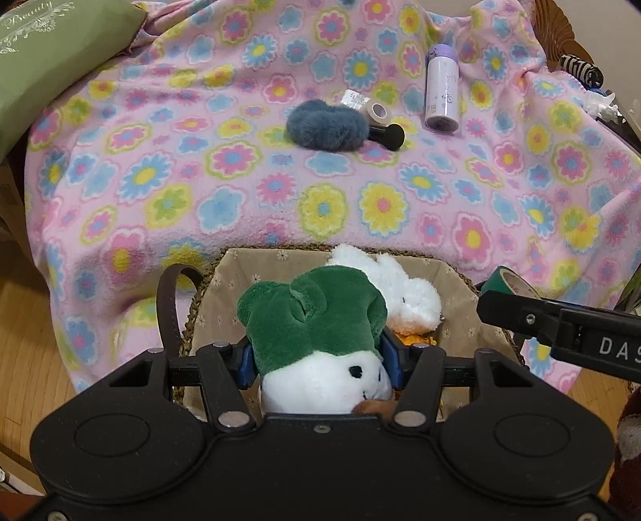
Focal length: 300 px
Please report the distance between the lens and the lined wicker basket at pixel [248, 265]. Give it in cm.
Roughly 26.6 cm from the viewpoint.
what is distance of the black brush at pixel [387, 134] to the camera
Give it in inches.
Roughly 15.1 in.
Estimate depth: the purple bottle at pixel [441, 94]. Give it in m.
0.438 m.
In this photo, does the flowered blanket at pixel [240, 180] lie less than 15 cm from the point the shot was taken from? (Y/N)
N
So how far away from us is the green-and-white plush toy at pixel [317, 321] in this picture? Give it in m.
0.108 m.
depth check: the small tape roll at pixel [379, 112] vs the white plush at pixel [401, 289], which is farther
My answer is the small tape roll.
